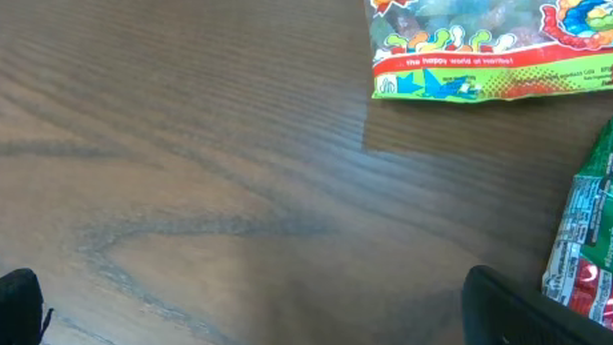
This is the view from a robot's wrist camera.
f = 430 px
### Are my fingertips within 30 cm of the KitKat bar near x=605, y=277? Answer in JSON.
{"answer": true}

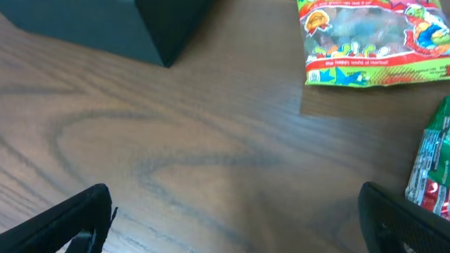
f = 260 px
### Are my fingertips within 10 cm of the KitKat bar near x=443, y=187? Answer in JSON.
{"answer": false}

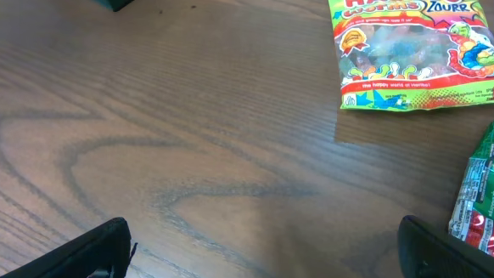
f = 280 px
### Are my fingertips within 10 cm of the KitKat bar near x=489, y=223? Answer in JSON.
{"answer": false}

